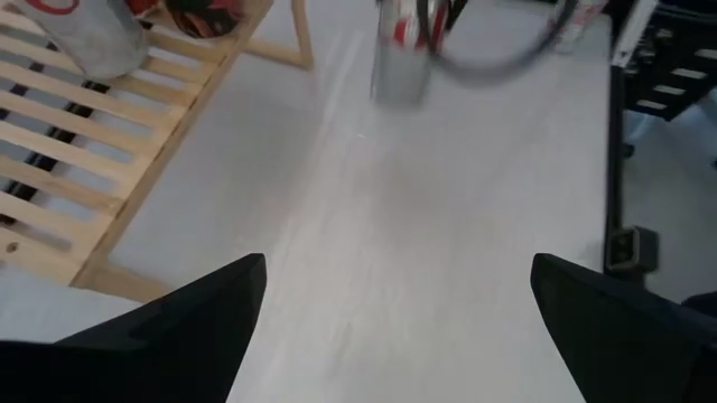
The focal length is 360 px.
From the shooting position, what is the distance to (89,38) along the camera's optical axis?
28.7 centimetres

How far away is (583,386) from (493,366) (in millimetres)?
347

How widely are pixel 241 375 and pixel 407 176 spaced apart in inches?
11.99

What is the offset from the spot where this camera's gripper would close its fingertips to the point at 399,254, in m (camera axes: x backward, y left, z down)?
(-0.329, -0.035, 0.040)

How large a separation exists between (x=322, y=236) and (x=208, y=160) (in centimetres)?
18.9

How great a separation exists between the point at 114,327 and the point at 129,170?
26.9cm

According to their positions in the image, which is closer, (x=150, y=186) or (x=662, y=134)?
(x=150, y=186)

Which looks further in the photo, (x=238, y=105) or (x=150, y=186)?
(x=238, y=105)

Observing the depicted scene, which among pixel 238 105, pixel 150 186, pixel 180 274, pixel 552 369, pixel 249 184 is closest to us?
pixel 150 186

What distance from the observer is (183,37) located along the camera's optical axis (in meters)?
0.36

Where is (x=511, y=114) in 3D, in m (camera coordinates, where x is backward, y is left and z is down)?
(-0.515, -0.213, -0.129)

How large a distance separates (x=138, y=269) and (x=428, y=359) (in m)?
0.35

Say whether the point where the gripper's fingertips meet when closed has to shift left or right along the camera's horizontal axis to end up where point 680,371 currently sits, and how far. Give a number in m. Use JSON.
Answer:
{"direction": "right", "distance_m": 0.044}

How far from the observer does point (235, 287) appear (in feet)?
0.29

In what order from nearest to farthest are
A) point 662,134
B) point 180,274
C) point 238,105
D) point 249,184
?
point 180,274 → point 249,184 → point 238,105 → point 662,134

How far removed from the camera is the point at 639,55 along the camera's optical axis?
0.64 meters

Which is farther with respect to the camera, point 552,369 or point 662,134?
point 662,134

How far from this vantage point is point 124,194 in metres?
0.28

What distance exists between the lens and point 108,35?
0.29m

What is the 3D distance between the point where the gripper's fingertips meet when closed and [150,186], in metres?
0.26

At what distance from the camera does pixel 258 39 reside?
0.56 meters

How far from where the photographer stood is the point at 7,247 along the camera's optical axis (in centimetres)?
26.4

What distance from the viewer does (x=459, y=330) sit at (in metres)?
0.41

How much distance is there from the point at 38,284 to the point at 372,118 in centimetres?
45.9

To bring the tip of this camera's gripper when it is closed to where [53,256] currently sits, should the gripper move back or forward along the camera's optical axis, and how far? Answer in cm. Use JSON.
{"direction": "forward", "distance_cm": 15.1}

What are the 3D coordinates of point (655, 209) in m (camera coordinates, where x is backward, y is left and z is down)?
(-1.363, -1.117, 0.017)

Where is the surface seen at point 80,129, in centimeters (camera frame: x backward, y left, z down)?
(-30.1, 23.6, -6.4)
